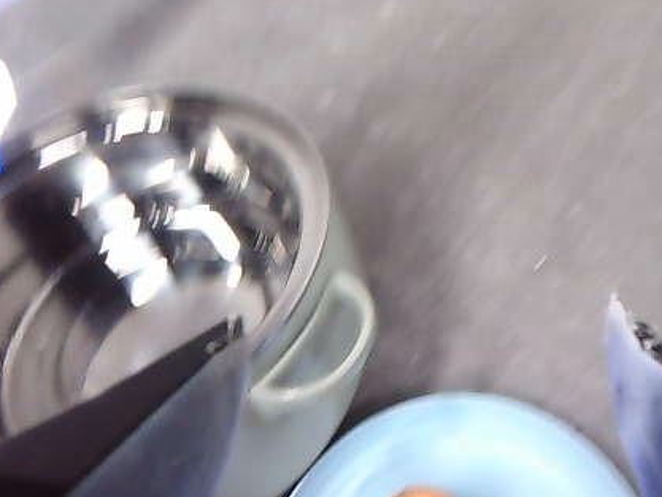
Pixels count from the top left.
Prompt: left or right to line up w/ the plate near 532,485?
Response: right

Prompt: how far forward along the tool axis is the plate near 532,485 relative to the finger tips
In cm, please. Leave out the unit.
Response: 19.4

